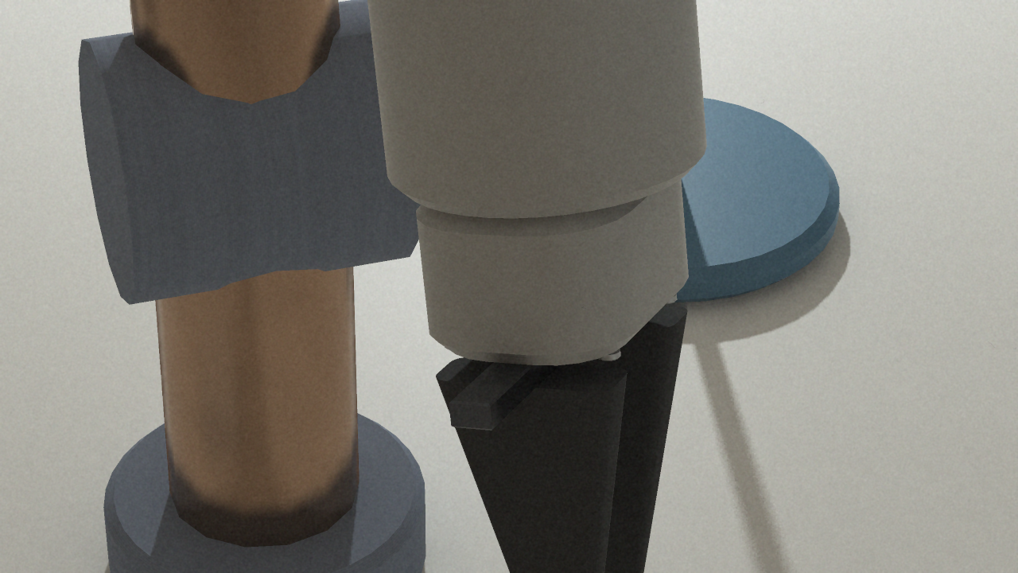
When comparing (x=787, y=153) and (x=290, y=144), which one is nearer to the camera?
(x=290, y=144)

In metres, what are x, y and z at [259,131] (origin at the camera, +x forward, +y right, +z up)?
(0.942, -0.081, 0.050)

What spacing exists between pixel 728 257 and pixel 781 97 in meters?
0.165

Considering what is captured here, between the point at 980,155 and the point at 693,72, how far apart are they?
74.5cm

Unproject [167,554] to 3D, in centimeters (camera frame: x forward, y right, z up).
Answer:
(103.8, -12.2, -9.6)

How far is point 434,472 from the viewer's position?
3.718ft

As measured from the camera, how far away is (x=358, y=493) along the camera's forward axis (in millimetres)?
1067

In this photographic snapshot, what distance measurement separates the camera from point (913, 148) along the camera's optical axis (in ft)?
4.365

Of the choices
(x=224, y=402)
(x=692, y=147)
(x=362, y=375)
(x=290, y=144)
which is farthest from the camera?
(x=362, y=375)

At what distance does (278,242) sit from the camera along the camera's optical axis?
0.957m

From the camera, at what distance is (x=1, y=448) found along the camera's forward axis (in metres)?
1.143

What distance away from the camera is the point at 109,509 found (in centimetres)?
106.1

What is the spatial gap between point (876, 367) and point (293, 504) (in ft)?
0.923

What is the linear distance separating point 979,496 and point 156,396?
331 mm

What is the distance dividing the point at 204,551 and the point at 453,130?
18.84 inches

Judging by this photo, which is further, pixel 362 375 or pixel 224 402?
pixel 362 375

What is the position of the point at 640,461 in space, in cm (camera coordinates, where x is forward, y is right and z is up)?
(65.2, 3.0, -3.9)

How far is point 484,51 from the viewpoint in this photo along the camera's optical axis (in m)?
0.579

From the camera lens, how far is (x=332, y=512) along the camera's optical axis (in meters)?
1.048

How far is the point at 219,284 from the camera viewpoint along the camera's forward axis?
3.193 ft

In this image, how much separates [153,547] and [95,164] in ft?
0.471

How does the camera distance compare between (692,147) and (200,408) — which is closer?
(692,147)

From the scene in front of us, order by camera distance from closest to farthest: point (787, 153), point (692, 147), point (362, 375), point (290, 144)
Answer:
point (692, 147), point (290, 144), point (362, 375), point (787, 153)
